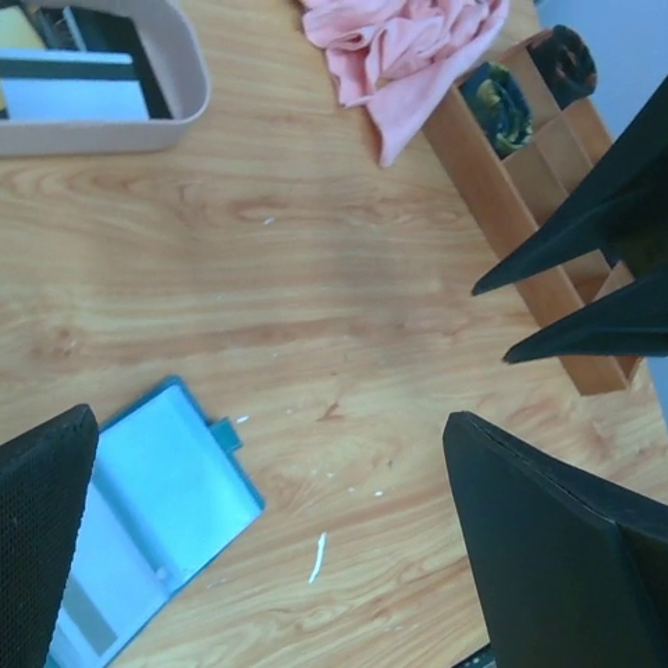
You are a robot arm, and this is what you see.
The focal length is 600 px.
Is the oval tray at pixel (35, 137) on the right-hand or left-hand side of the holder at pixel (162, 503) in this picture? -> left
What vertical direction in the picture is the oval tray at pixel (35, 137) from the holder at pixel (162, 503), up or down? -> up
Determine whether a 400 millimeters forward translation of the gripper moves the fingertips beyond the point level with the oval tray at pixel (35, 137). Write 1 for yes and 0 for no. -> 1
